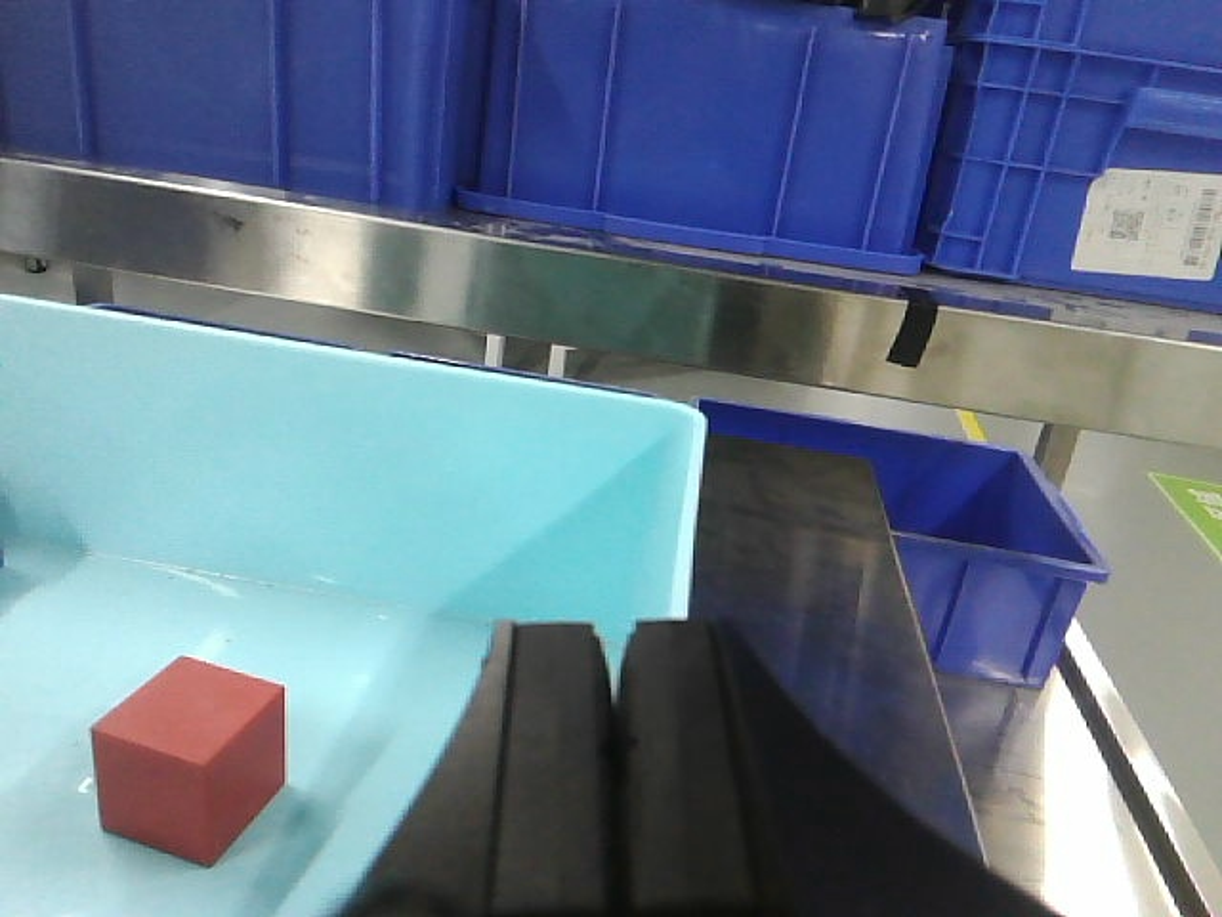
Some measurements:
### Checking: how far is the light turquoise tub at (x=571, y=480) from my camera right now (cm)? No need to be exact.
About 34 cm from the camera.

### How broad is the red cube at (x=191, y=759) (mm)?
Around 55 mm across.

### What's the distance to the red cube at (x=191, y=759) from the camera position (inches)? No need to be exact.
Close to 9 in.

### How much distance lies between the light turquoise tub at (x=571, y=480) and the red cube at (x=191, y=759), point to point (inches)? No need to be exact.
Close to 6 in.

